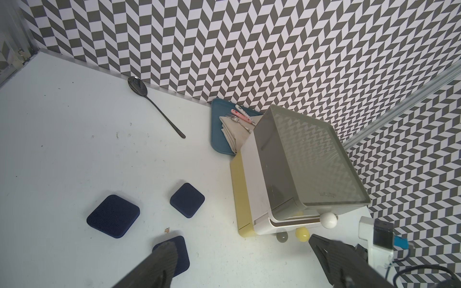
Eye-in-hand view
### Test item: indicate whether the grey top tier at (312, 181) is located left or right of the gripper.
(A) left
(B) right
B

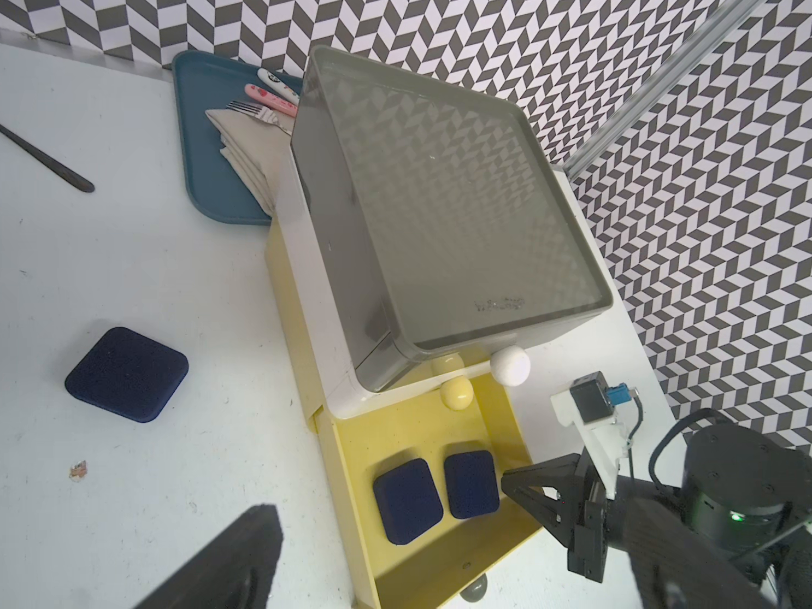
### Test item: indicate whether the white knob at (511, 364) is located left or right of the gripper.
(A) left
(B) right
B

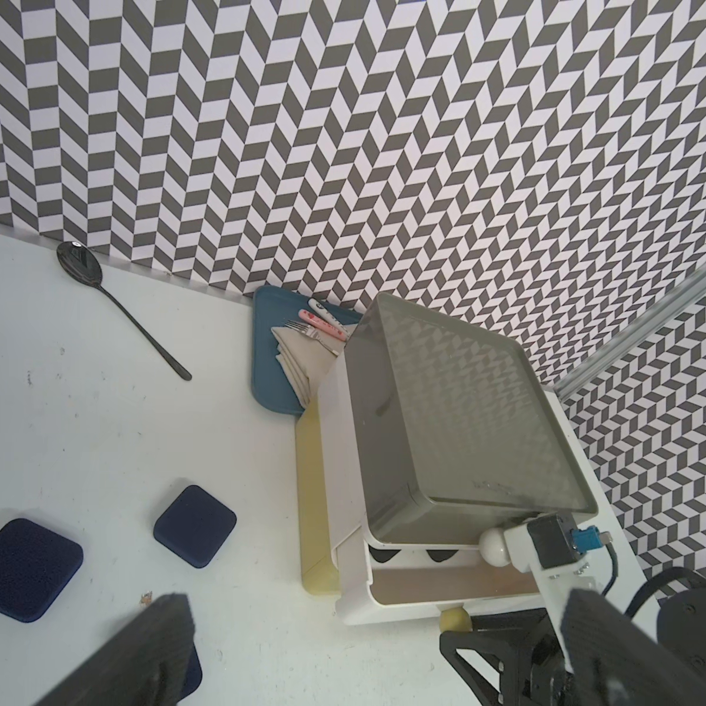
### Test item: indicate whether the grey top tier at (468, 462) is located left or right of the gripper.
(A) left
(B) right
B

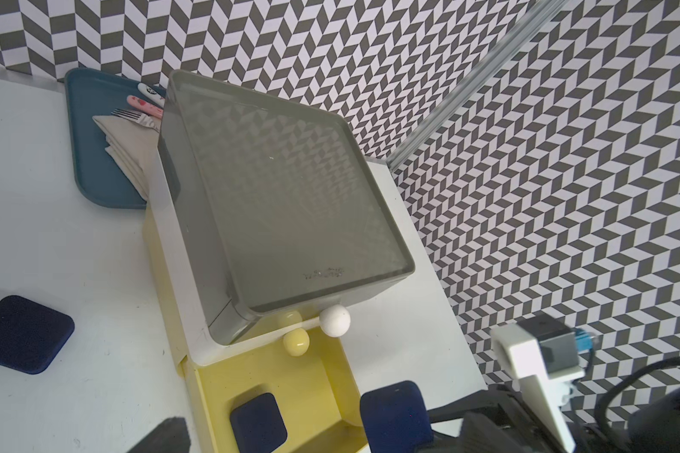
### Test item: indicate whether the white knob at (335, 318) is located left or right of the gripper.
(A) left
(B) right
B

